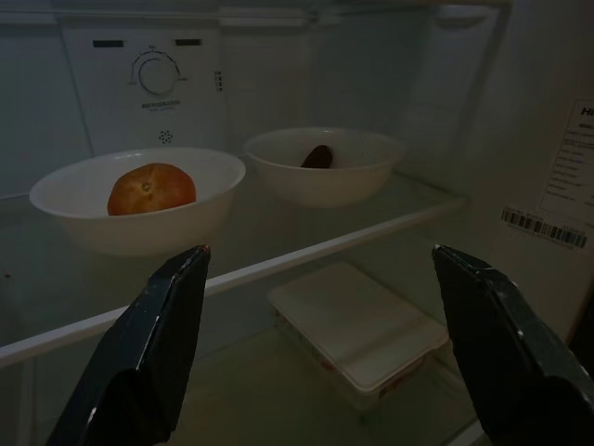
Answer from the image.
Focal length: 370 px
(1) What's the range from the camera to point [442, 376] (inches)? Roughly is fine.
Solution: 19 inches
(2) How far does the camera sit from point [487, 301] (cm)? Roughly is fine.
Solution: 8 centimetres
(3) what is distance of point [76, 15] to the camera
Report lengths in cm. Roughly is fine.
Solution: 34 centimetres
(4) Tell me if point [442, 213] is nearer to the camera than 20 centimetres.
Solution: no
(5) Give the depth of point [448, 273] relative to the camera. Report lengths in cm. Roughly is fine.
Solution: 10 centimetres
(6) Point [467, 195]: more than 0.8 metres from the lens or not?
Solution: no
